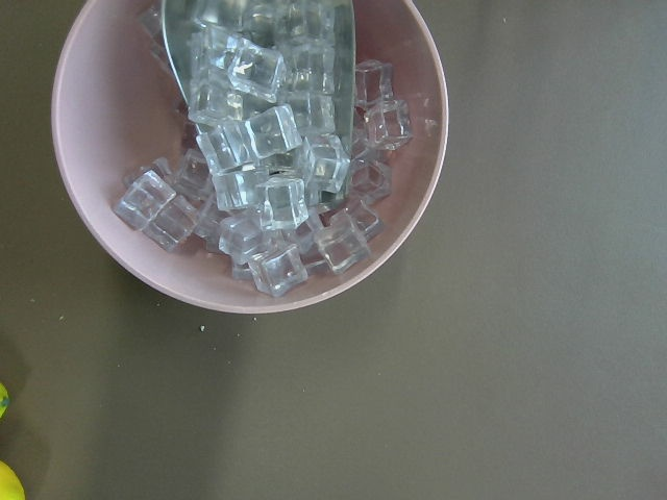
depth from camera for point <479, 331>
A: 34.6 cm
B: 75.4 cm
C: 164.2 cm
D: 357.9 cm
A
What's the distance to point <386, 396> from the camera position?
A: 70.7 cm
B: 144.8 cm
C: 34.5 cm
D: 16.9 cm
C
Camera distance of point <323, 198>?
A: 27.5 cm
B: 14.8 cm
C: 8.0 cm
A
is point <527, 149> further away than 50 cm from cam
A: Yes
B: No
B
